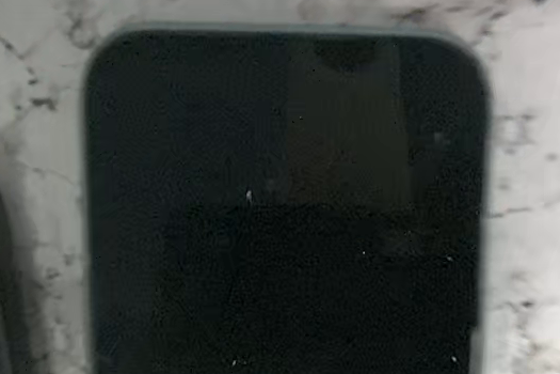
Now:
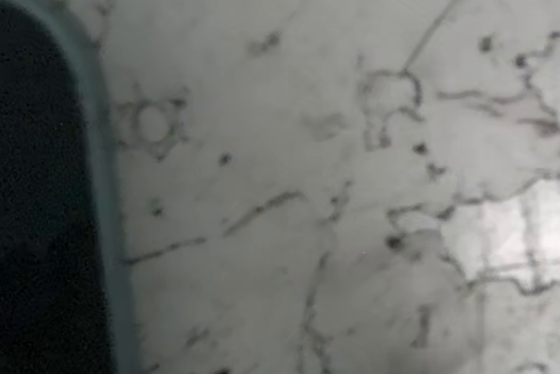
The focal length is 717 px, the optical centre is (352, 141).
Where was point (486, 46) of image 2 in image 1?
out of view
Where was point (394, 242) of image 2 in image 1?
out of view
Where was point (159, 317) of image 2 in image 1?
[493, 259]
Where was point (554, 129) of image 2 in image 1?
out of view
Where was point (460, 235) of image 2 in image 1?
out of view
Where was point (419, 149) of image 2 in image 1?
out of view
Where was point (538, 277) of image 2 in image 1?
out of view
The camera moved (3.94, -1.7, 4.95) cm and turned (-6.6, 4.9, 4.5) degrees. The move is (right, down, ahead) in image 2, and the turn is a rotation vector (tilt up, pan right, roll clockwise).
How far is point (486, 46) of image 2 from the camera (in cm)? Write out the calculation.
In image 1: out of view, so can't triangulate
Estimated depth: about 8.3 cm
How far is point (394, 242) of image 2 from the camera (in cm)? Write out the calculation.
In image 1: out of view, so can't triangulate
Estimated depth: about 8.8 cm
